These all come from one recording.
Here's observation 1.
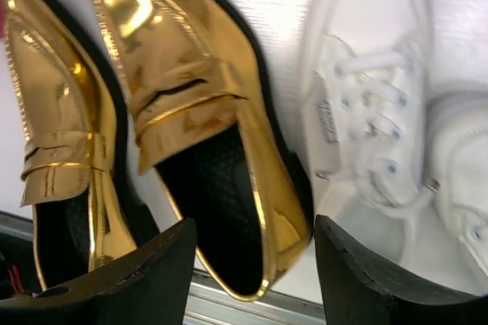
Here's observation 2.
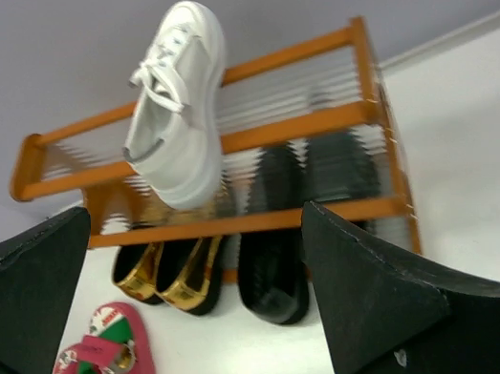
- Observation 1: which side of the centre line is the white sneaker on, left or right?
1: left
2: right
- 2
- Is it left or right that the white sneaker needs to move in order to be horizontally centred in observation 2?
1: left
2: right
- 2
